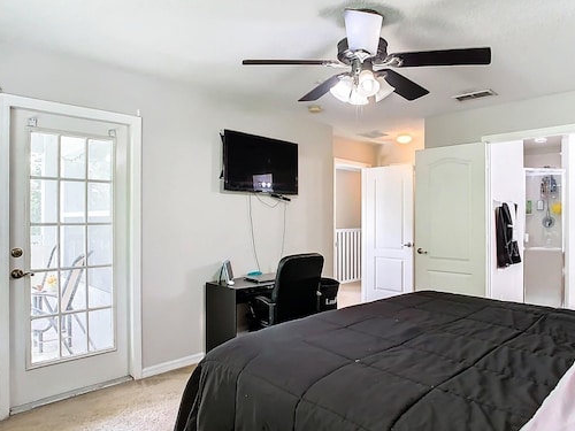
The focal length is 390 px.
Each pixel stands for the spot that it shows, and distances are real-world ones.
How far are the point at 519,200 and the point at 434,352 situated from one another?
12.7 ft

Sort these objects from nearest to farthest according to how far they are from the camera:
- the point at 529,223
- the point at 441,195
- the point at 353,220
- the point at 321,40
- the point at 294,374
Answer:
the point at 294,374, the point at 321,40, the point at 441,195, the point at 529,223, the point at 353,220

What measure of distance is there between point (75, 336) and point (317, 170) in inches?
114

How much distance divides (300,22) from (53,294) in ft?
8.20

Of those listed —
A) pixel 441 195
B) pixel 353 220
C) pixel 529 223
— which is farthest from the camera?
pixel 353 220

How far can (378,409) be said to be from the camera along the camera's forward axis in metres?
1.07

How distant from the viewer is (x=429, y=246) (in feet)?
13.4

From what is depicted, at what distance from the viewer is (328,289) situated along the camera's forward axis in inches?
146

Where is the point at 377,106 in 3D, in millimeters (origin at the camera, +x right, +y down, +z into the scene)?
(926, -1115, 3932)

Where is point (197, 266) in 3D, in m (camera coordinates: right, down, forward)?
(-0.80, 0.45, 3.52)

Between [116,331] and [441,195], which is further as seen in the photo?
[441,195]

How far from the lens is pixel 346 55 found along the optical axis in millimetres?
2075

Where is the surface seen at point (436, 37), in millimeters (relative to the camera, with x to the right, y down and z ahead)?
(943, -1126, 2417)

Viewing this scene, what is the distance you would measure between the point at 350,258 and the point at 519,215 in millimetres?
3165

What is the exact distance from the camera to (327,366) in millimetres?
1356

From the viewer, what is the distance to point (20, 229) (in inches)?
106

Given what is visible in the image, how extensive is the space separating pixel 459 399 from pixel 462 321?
2.99ft

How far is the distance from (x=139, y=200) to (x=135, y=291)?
72 cm

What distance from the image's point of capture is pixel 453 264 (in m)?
3.87

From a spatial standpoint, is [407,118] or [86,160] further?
[407,118]

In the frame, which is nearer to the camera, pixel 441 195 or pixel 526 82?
pixel 526 82

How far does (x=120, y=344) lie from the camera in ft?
10.3

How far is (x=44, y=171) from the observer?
9.25 ft
